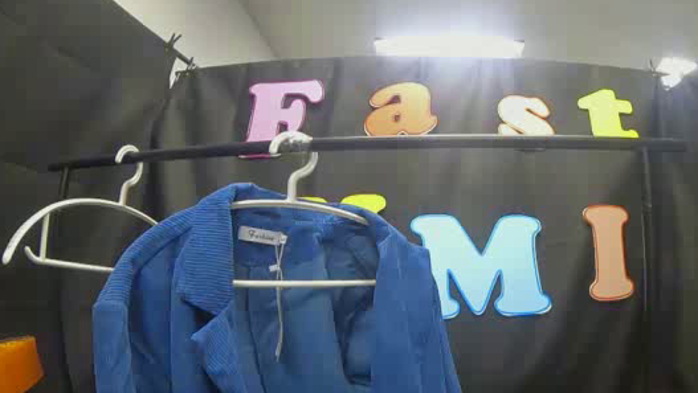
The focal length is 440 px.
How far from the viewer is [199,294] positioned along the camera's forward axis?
385mm

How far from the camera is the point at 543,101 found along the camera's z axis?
4.168ft

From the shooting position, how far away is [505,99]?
1.297m

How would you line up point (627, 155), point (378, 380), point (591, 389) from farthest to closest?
point (627, 155), point (591, 389), point (378, 380)

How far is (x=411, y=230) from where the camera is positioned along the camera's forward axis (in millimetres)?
1135

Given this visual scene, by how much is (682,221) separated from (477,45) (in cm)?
227.9

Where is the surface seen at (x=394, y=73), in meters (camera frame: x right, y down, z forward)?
(0.135, -0.485, 1.430)

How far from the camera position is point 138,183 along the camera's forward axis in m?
1.363

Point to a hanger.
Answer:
(301, 285)

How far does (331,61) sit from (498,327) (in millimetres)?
1161

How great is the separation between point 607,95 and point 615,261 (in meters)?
0.684

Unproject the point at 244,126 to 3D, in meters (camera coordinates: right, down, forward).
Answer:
(-0.371, -0.269, 1.426)

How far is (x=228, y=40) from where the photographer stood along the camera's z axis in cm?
266.9

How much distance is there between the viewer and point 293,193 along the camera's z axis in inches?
19.18

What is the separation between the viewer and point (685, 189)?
0.926m

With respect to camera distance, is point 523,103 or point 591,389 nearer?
point 591,389

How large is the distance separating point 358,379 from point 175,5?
2.461 metres

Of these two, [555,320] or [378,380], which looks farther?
[555,320]
